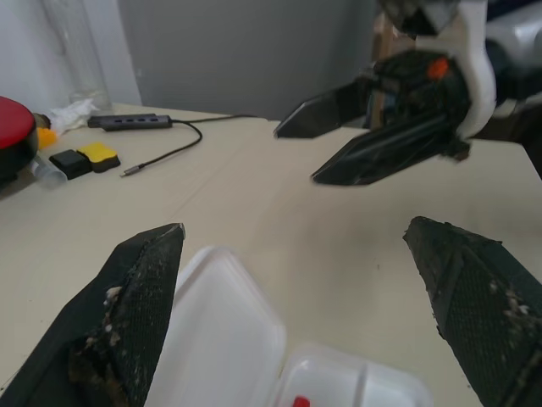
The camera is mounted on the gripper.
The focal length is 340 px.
### What's the distance to pixel 487,91 from the camera position in mm? Just the number.
171

### Is pixel 29,128 at a shallower depth than pixel 391,107?
No.

### Camera-to-pixel 131,282 range in mm? Just the number.
66

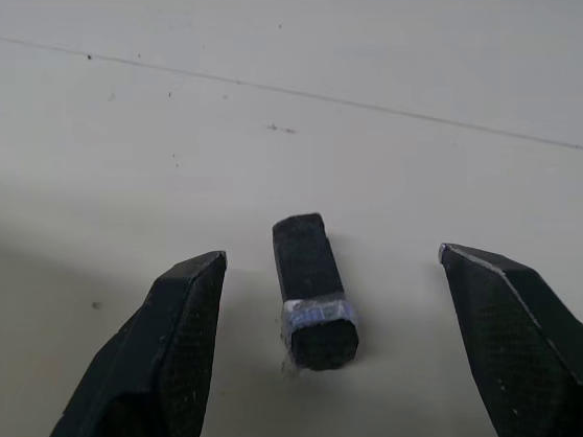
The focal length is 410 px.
### What's the distance to pixel 220,259 from the camera position in mm? Just the number.
102

### Is pixel 227,95 at a shallower depth than pixel 410,346?
No.

### Camera-to-pixel 311,251 range in mm? Just the number.
107

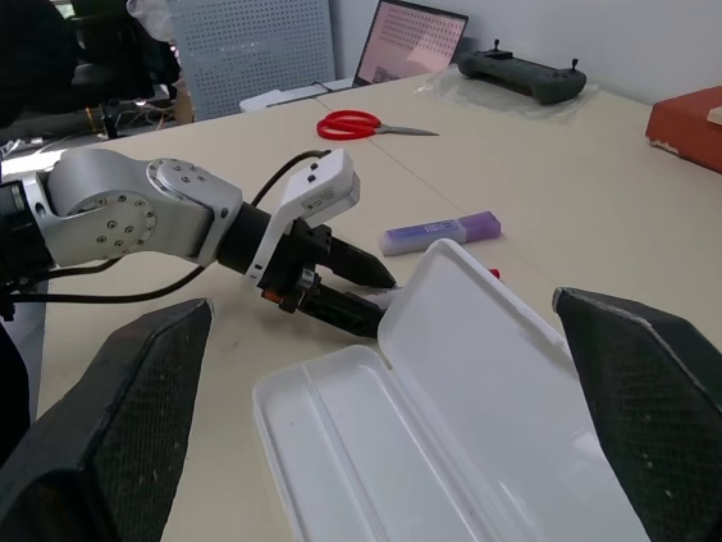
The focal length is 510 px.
### What's the distance to pixel 77,171 from the camera position in mm? Just the number.
284

### Is pixel 665,458 at a shallower depth than pixel 474,447?
Yes.

### Camera-to-pixel 409,378 range in mm? Just the number.
333

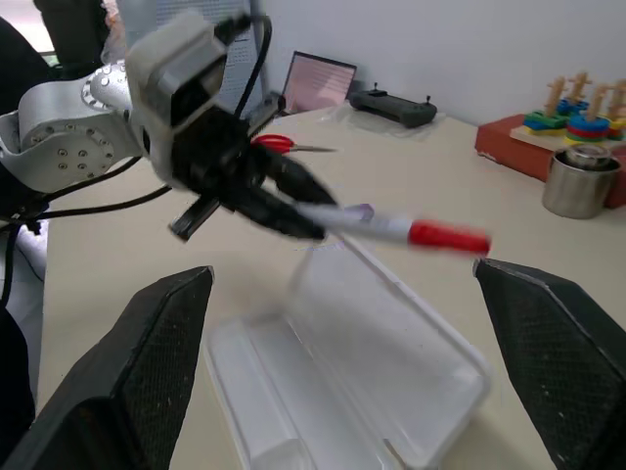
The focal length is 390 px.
### What's the distance to pixel 177,93 from the camera position in mm? Just the number.
178

### Is pixel 295,441 at a shallower depth than pixel 157,417?
No.

### Camera-to-pixel 59,291 range in mm? Just the number.
429

